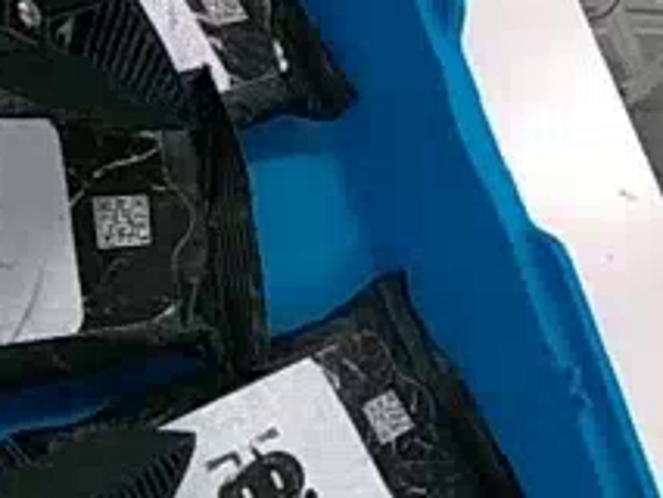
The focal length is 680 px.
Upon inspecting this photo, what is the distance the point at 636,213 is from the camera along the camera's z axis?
35.6 cm

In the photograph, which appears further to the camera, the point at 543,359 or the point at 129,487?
the point at 543,359

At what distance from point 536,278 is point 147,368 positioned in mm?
128

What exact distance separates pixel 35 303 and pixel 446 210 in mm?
129

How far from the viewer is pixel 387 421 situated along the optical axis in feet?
0.72

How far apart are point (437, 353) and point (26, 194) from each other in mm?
137

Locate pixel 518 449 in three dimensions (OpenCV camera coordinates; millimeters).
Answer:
(64, 69, 224)

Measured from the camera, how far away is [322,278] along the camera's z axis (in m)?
0.26

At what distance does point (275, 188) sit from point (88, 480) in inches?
5.63

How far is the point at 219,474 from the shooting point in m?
0.19

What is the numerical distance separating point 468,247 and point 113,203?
0.11 metres

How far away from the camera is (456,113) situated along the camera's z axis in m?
0.23

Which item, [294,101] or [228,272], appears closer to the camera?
[228,272]

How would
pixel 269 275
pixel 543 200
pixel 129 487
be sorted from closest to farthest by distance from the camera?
pixel 129 487 → pixel 269 275 → pixel 543 200

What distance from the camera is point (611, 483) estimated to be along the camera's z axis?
0.649 ft

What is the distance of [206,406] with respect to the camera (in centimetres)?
19.6

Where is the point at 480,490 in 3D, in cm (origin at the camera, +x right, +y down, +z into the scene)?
(5.2, 8.4, 22.6)

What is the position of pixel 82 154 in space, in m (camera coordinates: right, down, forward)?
(-0.065, -0.025, 0.191)

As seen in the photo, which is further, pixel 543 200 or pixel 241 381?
pixel 543 200

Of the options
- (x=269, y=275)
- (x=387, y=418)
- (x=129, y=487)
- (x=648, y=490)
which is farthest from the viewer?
(x=269, y=275)

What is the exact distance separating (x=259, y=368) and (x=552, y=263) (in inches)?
3.85

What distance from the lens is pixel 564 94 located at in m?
0.36

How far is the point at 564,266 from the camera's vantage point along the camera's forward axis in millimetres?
211
